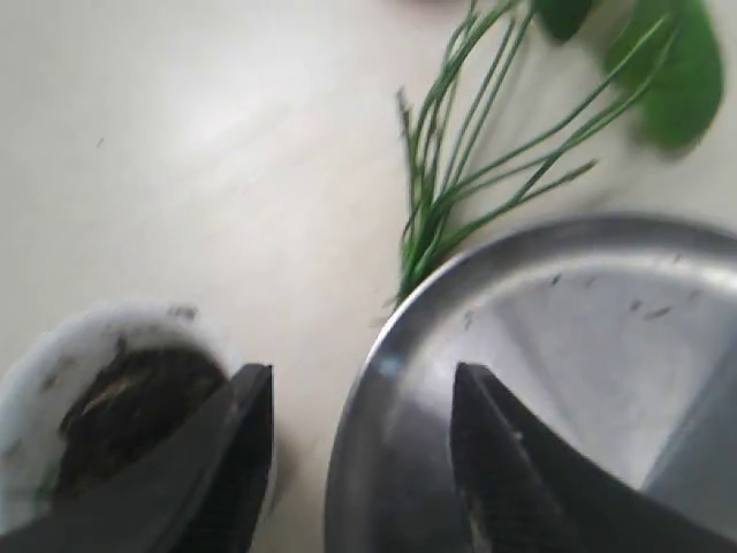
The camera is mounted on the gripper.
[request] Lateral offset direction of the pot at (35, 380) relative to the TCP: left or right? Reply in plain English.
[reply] Horizontally, the pot at (35, 380) is offset from the gripper to the left.
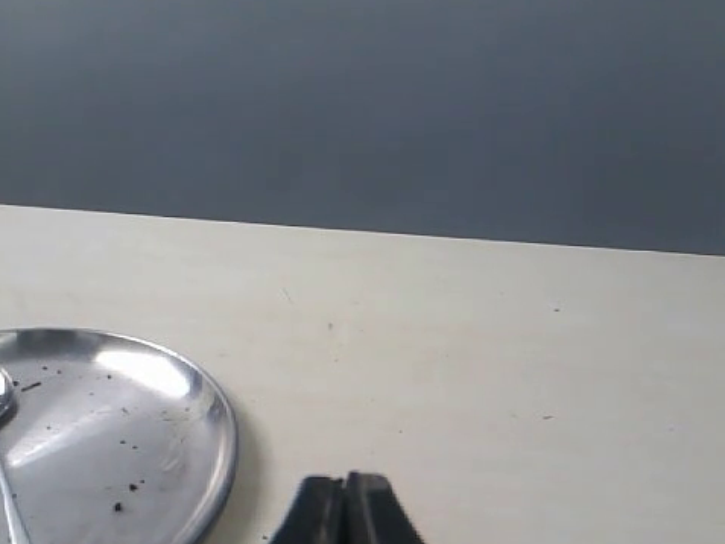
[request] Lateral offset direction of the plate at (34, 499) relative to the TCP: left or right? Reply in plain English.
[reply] Horizontally, the plate at (34, 499) is offset from the gripper to the left.
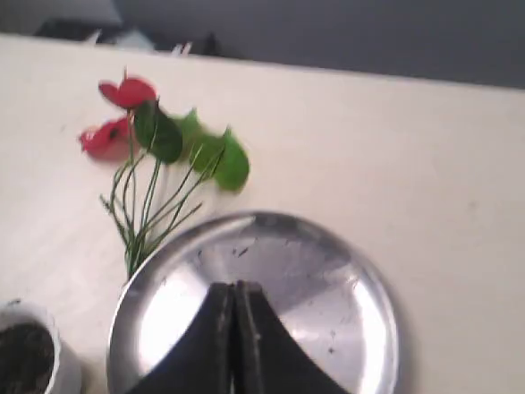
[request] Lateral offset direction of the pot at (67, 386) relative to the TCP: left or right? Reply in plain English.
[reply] Horizontally, the pot at (67, 386) is offset from the gripper to the left.
